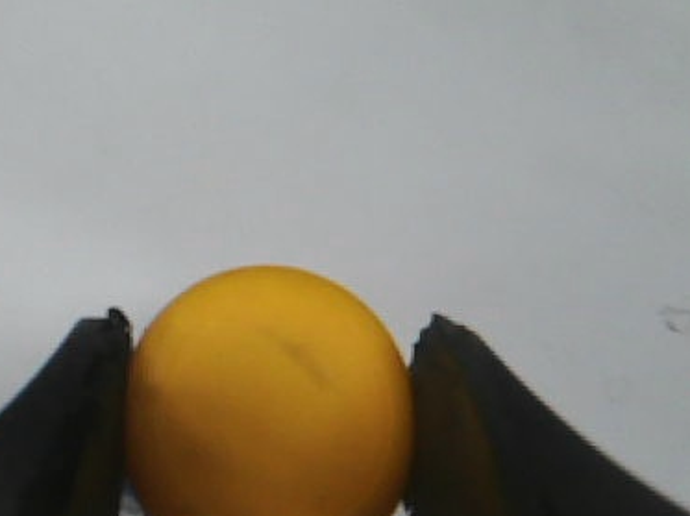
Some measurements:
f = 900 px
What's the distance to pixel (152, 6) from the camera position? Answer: 208 millimetres.
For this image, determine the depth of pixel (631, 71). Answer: 230 millimetres.
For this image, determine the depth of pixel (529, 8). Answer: 229 millimetres.
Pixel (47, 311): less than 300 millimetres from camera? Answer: Yes.
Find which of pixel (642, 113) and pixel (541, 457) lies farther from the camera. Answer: Pixel (642, 113).
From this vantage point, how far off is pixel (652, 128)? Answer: 227 millimetres.
